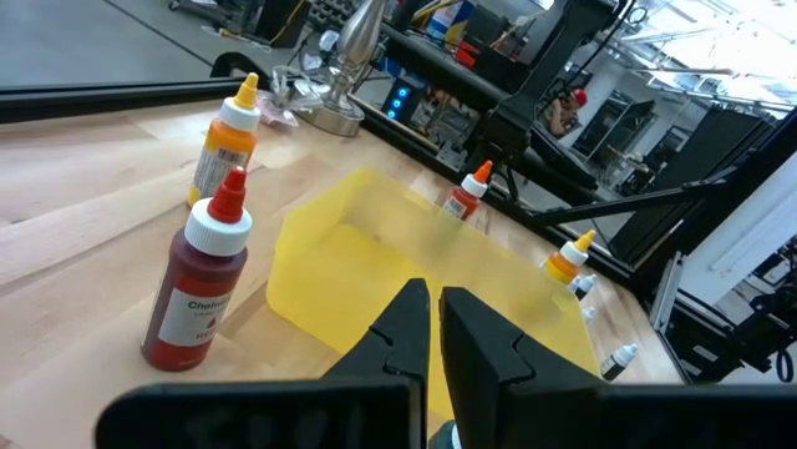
the dark red bottle breadth ... 33 millimeters
viewer distance to the dark red bottle ... 196 millimeters
